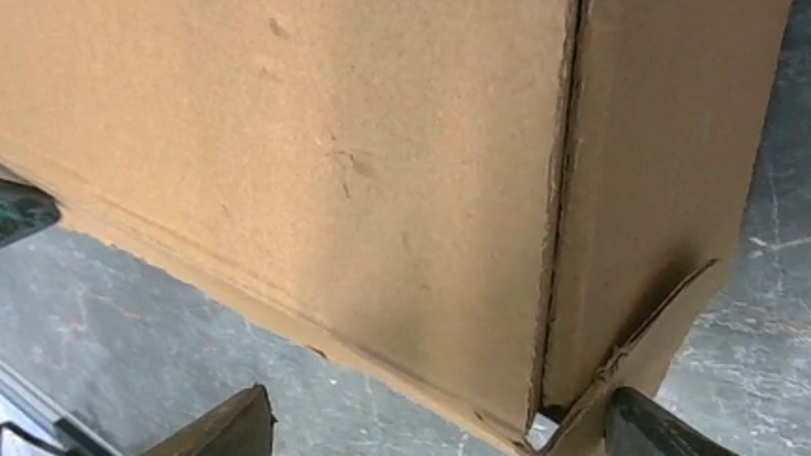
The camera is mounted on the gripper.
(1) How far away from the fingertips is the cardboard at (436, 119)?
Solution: Around 6.2 cm
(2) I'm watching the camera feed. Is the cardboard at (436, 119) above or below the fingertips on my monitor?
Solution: Above
